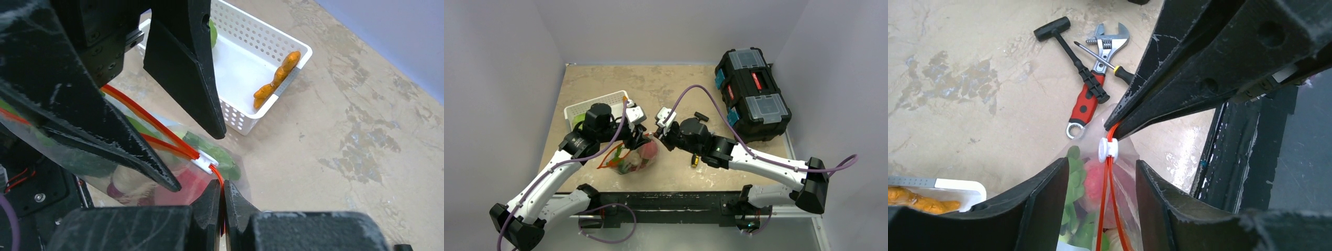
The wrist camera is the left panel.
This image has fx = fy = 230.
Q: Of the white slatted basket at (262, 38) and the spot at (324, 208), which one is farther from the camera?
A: white slatted basket at (262, 38)
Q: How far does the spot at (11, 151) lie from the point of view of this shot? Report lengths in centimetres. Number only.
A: 31.8
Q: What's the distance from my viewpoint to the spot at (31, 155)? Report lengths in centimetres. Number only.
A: 35.2
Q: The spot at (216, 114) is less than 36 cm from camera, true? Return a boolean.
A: True
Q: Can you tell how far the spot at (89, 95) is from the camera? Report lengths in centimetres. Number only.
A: 8.1
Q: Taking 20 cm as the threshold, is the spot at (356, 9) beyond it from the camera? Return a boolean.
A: True
